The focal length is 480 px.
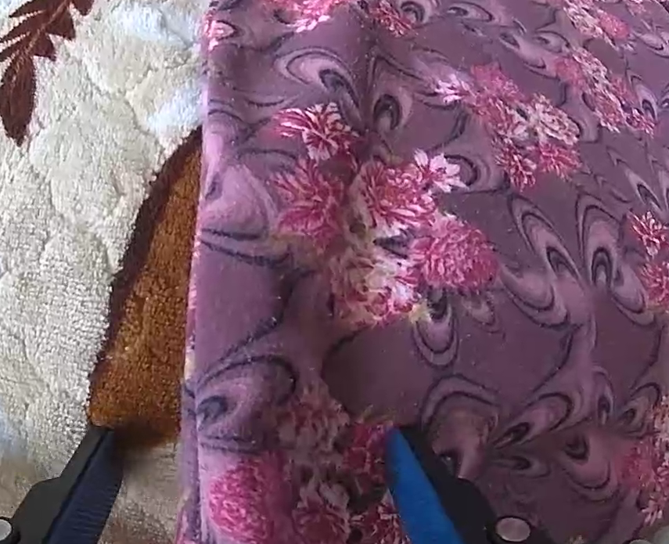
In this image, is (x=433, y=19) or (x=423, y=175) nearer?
(x=423, y=175)

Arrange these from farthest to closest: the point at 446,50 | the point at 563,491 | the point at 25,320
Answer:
1. the point at 446,50
2. the point at 563,491
3. the point at 25,320

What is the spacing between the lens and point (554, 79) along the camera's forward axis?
0.567 ft

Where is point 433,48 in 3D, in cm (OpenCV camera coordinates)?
(3.8, -8.0, 15.9)

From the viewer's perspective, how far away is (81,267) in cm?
10.7

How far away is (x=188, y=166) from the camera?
0.398 feet

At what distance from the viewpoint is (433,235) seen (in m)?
0.128

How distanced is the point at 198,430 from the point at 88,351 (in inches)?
1.46

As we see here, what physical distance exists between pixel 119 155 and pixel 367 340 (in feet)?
0.266

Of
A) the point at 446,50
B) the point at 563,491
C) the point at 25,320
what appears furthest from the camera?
the point at 446,50

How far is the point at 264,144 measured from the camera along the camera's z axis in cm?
11.7

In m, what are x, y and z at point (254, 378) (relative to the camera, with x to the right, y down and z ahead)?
(-0.016, 0.022, 0.095)

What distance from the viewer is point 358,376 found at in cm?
11.4

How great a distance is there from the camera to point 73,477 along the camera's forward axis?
3.14 inches

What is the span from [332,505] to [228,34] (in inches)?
5.30

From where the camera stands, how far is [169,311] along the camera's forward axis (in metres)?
0.111

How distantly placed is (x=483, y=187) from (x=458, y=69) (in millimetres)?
50

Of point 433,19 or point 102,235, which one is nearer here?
point 102,235

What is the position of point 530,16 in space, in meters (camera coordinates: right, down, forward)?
(0.094, -0.117, 0.187)

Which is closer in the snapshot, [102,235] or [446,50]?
[102,235]

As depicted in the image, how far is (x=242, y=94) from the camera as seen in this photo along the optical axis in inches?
4.90

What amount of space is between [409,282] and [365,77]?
0.064m

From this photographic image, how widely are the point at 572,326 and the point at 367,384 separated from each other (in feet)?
0.221
